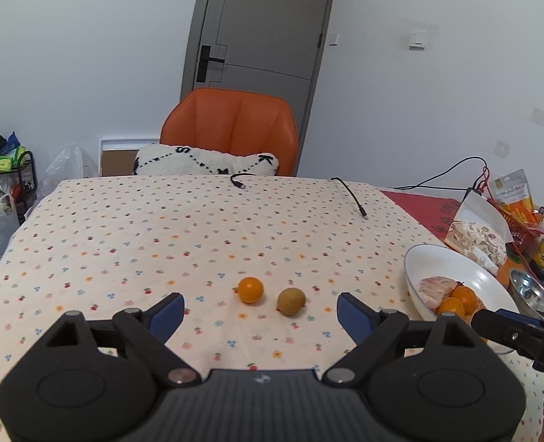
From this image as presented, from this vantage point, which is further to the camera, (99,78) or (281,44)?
(281,44)

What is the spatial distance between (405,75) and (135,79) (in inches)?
56.87

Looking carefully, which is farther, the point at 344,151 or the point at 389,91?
the point at 344,151

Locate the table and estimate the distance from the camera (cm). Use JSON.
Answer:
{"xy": [155, 237], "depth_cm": 31.3}

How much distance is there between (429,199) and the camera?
71.0 centimetres

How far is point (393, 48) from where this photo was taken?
1040mm

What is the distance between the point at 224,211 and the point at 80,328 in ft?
1.107

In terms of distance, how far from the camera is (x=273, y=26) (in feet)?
4.577

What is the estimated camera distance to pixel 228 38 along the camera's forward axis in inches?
53.09

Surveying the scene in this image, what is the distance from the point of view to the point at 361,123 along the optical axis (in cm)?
133.4

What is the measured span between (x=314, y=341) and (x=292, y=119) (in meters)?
0.793

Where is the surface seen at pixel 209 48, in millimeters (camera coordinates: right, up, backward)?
(-360, 1031, -1342)

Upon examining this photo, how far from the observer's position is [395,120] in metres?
1.112

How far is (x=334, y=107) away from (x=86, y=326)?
5.558 feet

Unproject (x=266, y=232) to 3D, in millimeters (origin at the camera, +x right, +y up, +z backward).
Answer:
(-7, -16, -371)

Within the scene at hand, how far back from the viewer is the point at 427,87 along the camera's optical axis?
0.915 m

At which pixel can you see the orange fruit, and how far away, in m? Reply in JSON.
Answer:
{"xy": [250, 290], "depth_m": 0.243}

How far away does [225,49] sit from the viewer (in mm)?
1382

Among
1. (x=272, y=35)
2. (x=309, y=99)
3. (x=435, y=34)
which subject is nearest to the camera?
(x=435, y=34)
